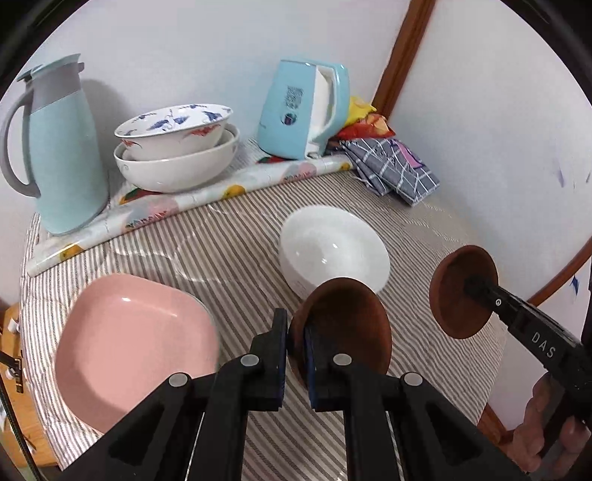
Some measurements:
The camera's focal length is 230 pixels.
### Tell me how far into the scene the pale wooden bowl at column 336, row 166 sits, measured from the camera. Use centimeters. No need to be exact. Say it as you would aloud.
pale wooden bowl not found

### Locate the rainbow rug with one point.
can't see any rainbow rug

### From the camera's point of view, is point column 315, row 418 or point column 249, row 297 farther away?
point column 249, row 297

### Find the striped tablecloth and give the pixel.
column 230, row 251

